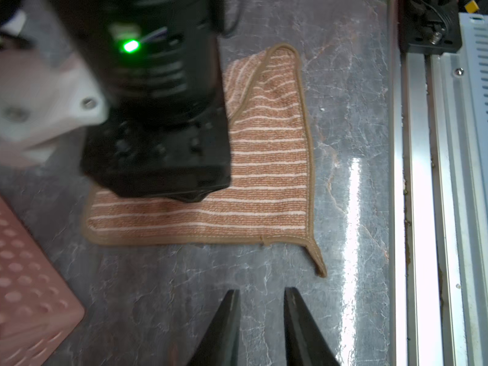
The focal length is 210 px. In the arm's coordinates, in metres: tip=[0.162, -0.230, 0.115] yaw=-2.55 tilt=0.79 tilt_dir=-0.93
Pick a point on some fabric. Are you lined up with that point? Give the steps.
Fabric: at (263, 210)
Where the gripper would land, going straight down: (268, 274)
Gap right in the picture ≈ -0.005 m
Gap up in the picture ≈ 0.057 m
Picture right, in the arm's axes = (cos(yaw), sin(yaw)) = (cos(-2.55), sin(-2.55)) = (-0.830, -0.558)
Picture up, in the arm's axes = (-sin(yaw), cos(yaw)) = (0.558, -0.830)
Move = gap right × picture right + gap up × picture up = -0.005 × (-0.830, -0.558) + 0.057 × (0.558, -0.830) = (0.036, -0.045) m
Goal = tip + move = (0.162, -0.230) + (0.036, -0.045) = (0.198, -0.275) m
Distance to move = √(0.036² + (-0.045)²) = 0.058 m
Lined up (within 0.02 m)? 0.058 ≥ 0.02, so no
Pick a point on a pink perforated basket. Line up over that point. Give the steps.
Pink perforated basket: at (27, 310)
Where the gripper would land, going straight down: (268, 274)
Gap right in the picture ≈ -0.176 m
Gap up in the picture ≈ -0.019 m
Picture right, in the arm's axes = (cos(yaw), sin(yaw)) = (cos(-2.55), sin(-2.55)) = (-0.830, -0.558)
Picture up, in the arm's axes = (-sin(yaw), cos(yaw)) = (0.558, -0.830)
Move = gap right × picture right + gap up × picture up = -0.176 × (-0.830, -0.558) + (-0.019) × (0.558, -0.830) = (0.135, 0.114) m
Goal = tip + move = (0.162, -0.230) + (0.135, 0.114) = (0.297, -0.116) m
Distance to move = √(0.135² + 0.114²) = 0.177 m
Lined up before moving (within 0.02 m)? 0.177 ≥ 0.02, so no
